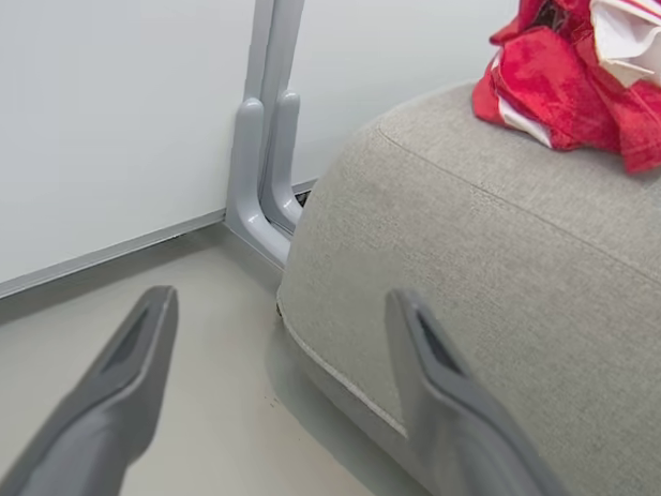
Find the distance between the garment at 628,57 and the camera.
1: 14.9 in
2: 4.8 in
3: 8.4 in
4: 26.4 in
1
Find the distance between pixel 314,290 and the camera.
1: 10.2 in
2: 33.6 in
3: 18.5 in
3
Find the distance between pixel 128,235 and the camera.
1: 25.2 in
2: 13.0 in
1
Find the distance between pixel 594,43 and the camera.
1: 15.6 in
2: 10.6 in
1
